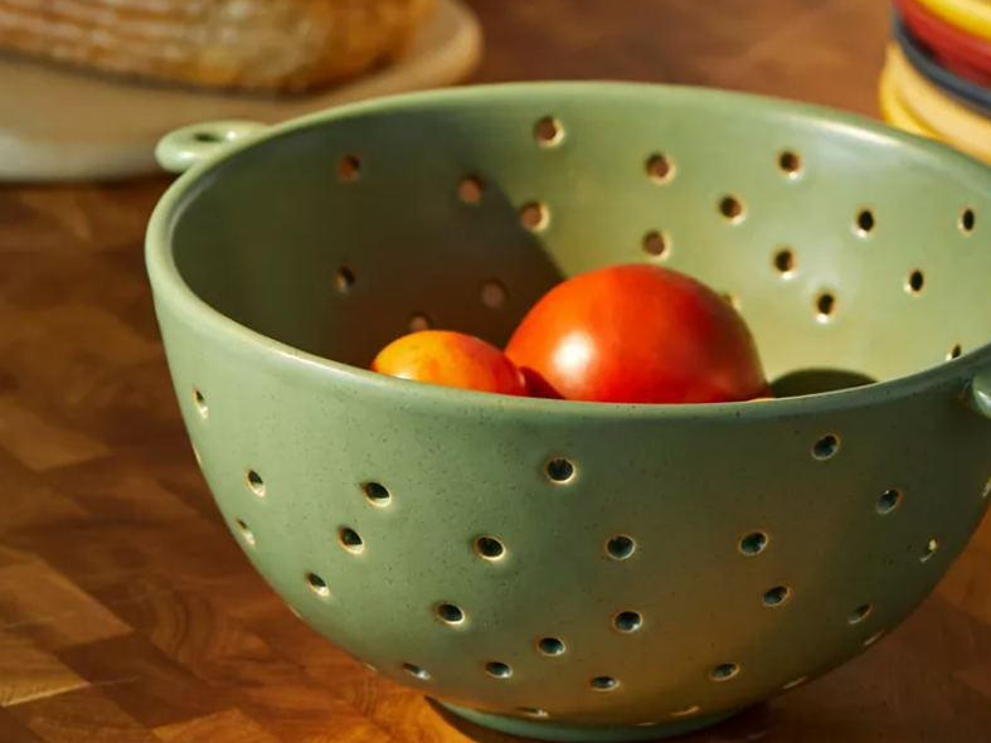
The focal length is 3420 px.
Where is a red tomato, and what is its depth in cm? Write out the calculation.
Location: (636, 340)
Opposite edges: (514, 334), (757, 353)
Span in the image = sqrt((757 - 514)^2 + (353 - 334)^2) = 244 px
Actual span: about 7.3 cm
Depth = focal length * actual span / span in the image = 3420 * 7.3 / 244 = 102.3 cm
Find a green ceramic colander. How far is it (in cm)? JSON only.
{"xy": [571, 486], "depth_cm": 92.9}
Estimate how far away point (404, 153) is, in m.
1.09
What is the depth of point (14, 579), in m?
1.09
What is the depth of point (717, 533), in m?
0.94
